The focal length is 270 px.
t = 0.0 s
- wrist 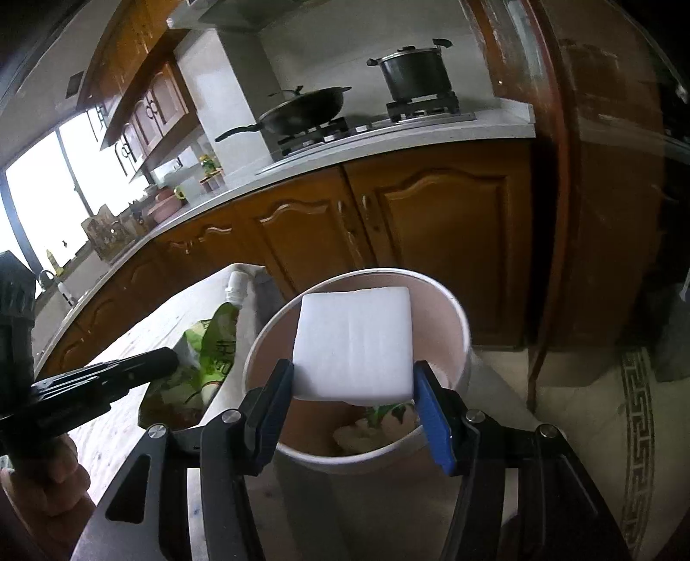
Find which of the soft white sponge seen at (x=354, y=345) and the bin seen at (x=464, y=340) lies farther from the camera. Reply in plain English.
The bin is the more distant one.
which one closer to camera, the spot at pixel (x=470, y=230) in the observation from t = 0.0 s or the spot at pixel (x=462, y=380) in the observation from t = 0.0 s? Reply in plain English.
That's the spot at pixel (x=462, y=380) in the observation from t = 0.0 s.
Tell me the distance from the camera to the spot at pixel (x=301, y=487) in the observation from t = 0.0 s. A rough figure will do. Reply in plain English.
21cm from the camera.
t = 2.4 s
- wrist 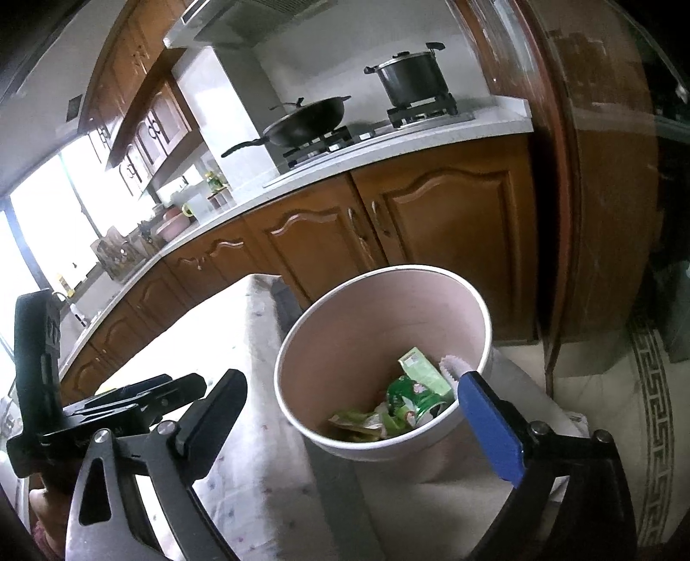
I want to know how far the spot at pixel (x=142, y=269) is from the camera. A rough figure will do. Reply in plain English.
The camera is 127cm from the spot at pixel (x=142, y=269).
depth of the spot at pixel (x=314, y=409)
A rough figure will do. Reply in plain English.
About 26cm from the camera.
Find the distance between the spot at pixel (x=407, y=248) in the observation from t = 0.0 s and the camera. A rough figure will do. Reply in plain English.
Somewhere near 71cm.
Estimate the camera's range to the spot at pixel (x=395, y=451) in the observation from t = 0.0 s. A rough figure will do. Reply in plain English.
The depth is 14cm.
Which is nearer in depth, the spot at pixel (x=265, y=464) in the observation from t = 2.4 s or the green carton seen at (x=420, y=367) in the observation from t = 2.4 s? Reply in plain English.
The spot at pixel (x=265, y=464) in the observation from t = 2.4 s, I think.
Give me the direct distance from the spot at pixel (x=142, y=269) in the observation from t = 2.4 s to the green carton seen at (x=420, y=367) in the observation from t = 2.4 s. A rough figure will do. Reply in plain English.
Close to 169cm.
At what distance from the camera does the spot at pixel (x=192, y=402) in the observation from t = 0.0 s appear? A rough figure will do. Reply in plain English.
Approximately 14cm.
